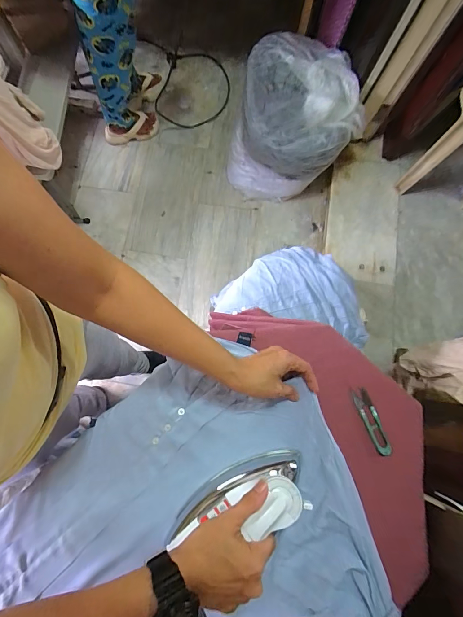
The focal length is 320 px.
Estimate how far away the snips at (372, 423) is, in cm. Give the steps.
Opposite edges: (357, 390), (388, 456)
True size: about 11.3 cm
Size in the image = sqrt((388 - 357)^2 + (456 - 390)^2) = 73 px
Distance = focal length * true size / size in the image = 320 * 11.3 / 73 = 49.5 cm
